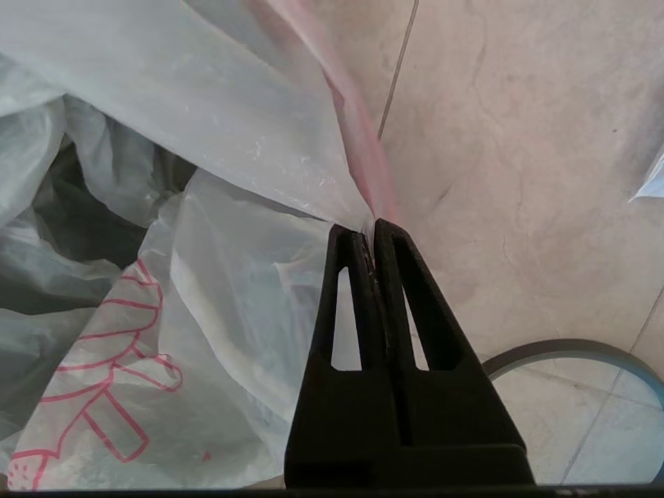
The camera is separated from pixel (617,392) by 45 centimeters.
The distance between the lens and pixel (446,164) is 40 centimeters.
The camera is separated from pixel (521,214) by 41 centimeters.
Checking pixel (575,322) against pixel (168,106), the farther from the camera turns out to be pixel (575,322).
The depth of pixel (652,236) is 40 centimeters.
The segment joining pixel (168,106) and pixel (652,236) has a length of 43 centimeters.
